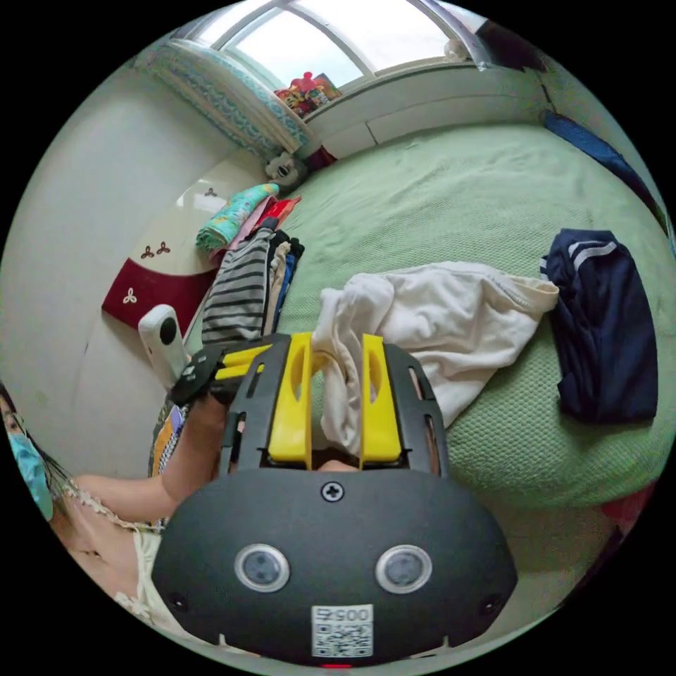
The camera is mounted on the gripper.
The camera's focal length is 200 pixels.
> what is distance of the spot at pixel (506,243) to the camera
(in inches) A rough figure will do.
10 in
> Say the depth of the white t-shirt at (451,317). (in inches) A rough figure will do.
9 in
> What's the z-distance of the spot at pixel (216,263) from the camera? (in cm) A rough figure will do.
102 cm
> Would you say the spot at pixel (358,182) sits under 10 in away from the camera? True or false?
false
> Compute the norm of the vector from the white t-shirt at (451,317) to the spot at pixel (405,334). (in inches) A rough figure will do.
3 in
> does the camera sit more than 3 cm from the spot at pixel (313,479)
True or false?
true
